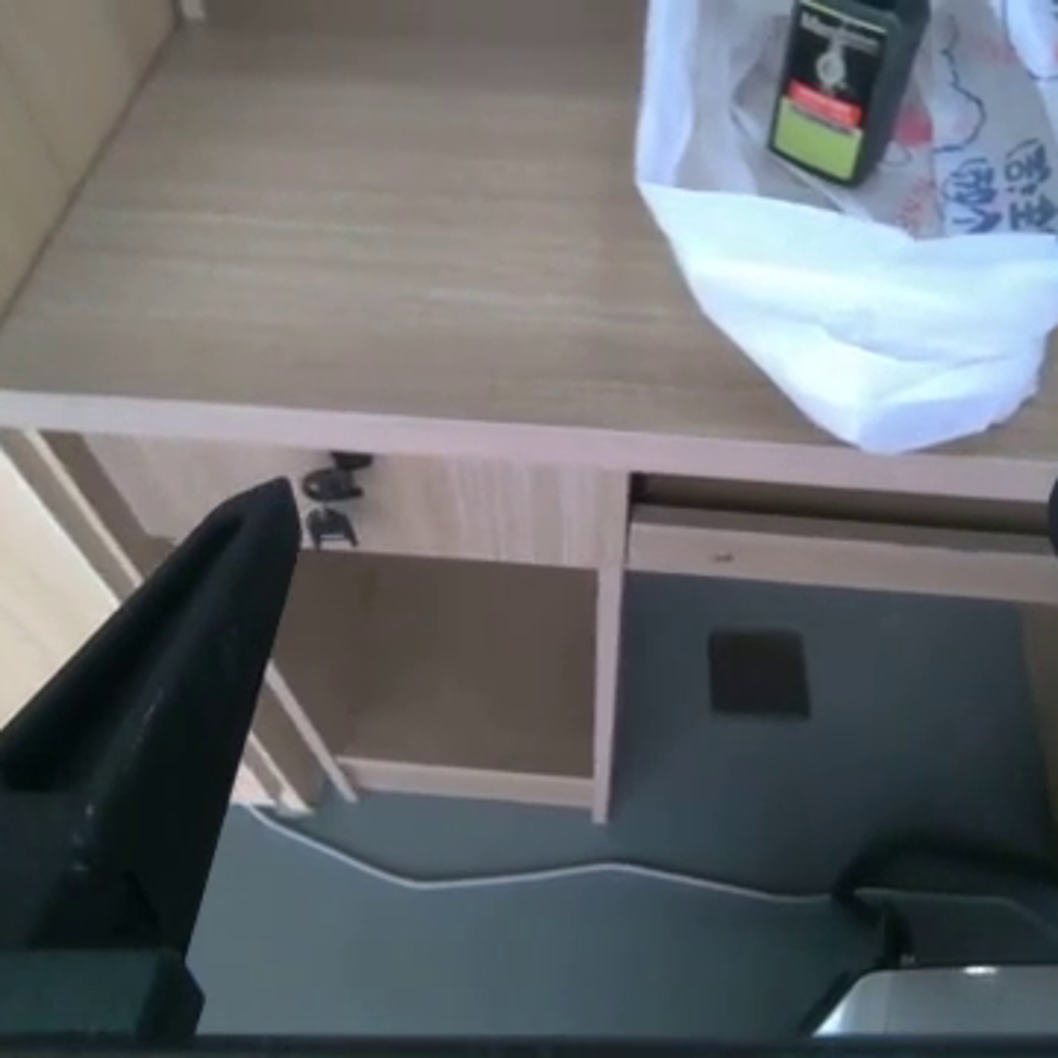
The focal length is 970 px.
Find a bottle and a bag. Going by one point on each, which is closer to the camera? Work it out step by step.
Bottle: pixel (850, 121), depth ≈ 51.9 cm
Bag: pixel (889, 289), depth ≈ 41.0 cm
Compare the depths: 41.0 < 51.9
Answer: bag
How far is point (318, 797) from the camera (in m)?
1.087
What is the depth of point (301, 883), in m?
1.041
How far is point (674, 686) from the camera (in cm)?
116.2
